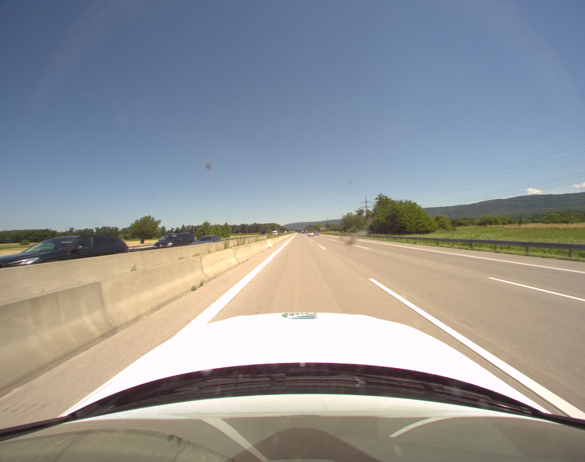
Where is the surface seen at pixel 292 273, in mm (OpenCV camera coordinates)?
(-142, 1570, 8028)

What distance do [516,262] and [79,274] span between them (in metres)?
15.8

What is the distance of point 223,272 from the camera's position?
27.1 feet

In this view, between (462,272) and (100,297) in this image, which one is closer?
(100,297)

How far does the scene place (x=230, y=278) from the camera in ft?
23.9

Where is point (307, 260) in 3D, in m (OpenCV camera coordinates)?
(0.55, 1.59, 11.47)

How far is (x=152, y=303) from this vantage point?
4320 millimetres

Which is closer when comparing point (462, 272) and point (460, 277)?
point (460, 277)

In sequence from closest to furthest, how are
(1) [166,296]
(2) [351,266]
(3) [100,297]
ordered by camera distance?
1. (3) [100,297]
2. (1) [166,296]
3. (2) [351,266]

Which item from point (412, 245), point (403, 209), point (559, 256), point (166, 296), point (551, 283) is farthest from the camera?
point (403, 209)

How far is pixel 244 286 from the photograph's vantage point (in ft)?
20.1

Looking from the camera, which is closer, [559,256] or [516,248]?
[559,256]

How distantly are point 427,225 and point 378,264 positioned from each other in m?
53.3

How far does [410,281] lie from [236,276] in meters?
5.60

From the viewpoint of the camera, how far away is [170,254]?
29.6ft

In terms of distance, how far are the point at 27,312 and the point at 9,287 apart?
2633 millimetres

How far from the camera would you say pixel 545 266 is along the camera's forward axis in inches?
337

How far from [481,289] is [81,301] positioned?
26.4 ft

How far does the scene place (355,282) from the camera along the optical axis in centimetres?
650

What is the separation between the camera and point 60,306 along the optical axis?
9.29 ft

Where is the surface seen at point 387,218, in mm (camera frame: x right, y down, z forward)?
(22412, -2775, 53989)

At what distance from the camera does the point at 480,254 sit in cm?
1296

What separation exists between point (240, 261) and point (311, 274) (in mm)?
4433
